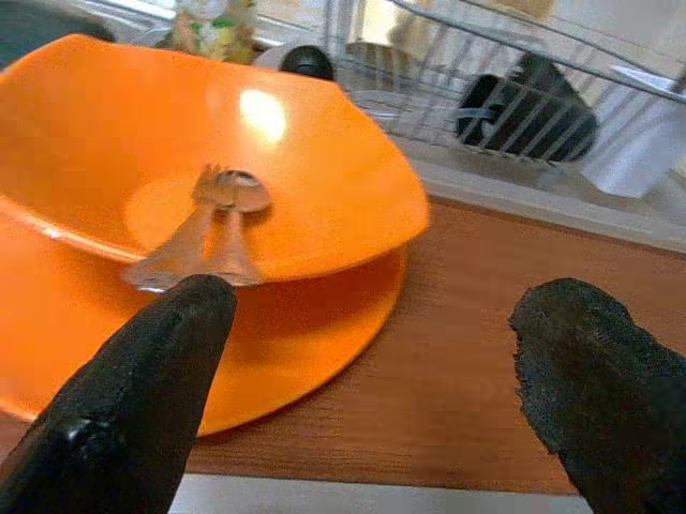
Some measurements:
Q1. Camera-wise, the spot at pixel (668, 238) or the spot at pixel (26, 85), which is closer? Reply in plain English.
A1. Going with the spot at pixel (26, 85).

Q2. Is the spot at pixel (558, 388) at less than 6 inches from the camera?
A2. yep

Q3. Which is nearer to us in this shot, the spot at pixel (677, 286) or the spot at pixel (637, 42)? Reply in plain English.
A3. Going with the spot at pixel (677, 286).

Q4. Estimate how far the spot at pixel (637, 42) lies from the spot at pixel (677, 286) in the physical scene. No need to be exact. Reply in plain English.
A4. That's roughly 17 inches.

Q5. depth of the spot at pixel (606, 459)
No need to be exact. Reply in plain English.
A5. Somewhere near 3 inches.

